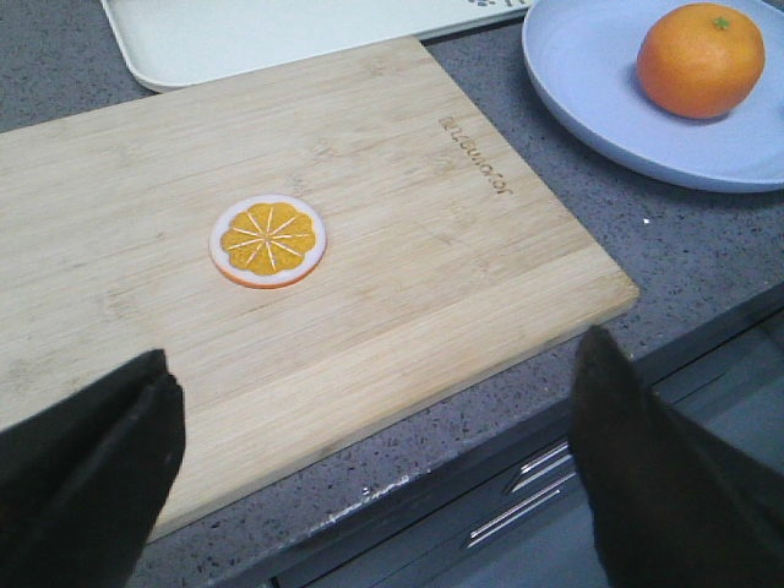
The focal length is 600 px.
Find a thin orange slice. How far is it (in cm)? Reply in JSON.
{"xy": [267, 241], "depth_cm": 30.0}
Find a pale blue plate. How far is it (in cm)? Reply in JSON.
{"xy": [581, 43], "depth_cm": 44.6}
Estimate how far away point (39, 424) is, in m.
0.076
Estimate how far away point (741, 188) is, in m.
0.338
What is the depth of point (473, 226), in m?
0.320
